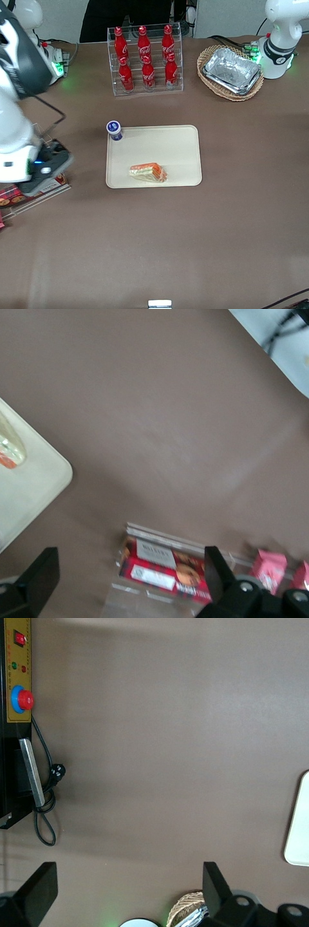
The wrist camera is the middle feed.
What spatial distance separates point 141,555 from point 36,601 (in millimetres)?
330

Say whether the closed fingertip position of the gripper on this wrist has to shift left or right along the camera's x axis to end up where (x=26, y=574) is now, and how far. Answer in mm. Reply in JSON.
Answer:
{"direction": "left", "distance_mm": 44}

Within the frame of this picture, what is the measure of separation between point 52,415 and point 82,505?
18.7 centimetres

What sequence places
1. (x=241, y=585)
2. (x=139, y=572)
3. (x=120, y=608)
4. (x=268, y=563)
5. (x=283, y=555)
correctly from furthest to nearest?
(x=283, y=555) → (x=120, y=608) → (x=268, y=563) → (x=139, y=572) → (x=241, y=585)

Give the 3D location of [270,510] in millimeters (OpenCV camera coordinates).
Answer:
(252, 103, 540)

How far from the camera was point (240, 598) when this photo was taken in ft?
0.294

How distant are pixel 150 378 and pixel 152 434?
111 millimetres

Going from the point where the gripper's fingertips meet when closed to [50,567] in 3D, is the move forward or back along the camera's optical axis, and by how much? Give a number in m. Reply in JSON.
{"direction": "back", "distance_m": 0.027}

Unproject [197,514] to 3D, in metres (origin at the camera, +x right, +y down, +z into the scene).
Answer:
(0.091, 0.108, 0.525)

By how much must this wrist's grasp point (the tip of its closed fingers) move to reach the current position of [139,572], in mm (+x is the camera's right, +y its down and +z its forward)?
(-11, 126, 253)

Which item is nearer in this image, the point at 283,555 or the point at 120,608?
the point at 120,608

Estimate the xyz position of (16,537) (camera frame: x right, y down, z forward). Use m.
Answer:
(-0.277, 0.148, 0.489)

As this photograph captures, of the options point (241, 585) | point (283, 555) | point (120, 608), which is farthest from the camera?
point (283, 555)

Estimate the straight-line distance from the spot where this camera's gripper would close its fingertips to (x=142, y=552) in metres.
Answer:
0.300

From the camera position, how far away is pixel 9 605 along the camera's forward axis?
8.6 cm

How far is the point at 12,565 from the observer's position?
49.4 cm

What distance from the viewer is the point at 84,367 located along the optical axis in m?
0.478

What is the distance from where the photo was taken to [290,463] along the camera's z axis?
0.536 meters

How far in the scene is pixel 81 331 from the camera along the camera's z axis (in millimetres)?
473

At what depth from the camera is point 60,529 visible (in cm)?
49.8

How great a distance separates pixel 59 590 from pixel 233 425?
498 millimetres

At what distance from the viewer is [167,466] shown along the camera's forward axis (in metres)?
0.510

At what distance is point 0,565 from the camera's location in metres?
0.492

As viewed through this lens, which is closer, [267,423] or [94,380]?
[94,380]

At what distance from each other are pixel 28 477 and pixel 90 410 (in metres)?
0.180

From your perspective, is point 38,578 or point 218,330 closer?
point 38,578

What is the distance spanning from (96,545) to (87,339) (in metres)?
0.411
